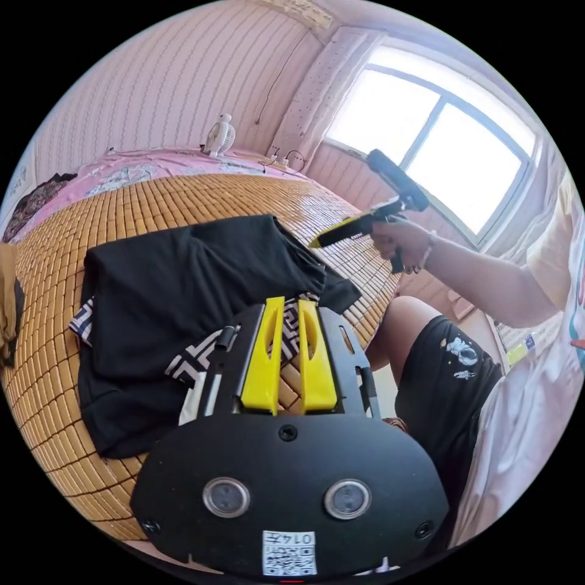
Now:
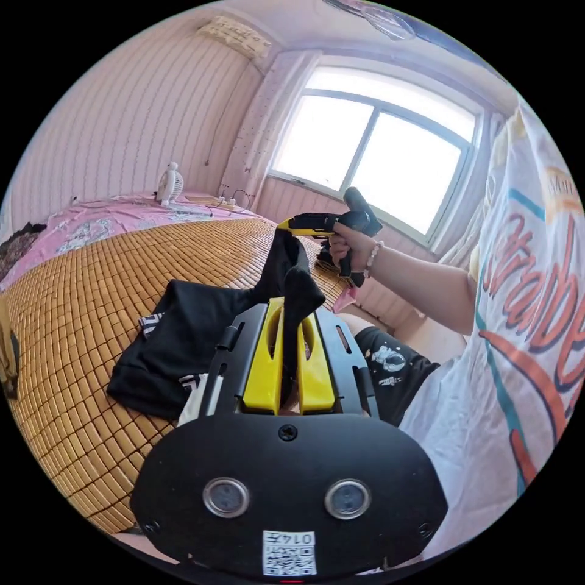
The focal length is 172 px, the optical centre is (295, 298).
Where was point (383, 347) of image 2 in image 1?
[457, 339]
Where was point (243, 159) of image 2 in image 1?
[298, 123]
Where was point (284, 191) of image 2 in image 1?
[339, 160]
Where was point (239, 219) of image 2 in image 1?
[293, 180]
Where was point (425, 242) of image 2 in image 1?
[476, 242]
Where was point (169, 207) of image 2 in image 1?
[218, 159]
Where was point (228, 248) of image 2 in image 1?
[287, 204]
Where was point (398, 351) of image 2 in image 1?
[471, 346]
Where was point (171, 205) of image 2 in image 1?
[220, 157]
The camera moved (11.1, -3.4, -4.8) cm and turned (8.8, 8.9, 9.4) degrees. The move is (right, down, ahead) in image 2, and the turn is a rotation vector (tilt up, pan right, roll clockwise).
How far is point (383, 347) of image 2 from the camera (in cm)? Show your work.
Same point in image 1: (457, 339)
Lens distortion: too large to triangulate
Estimated depth ≈ 33.6 cm
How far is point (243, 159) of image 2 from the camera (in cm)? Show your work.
Same point in image 1: (298, 123)
Lens distortion: too large to triangulate
Estimated depth ≈ 157.5 cm
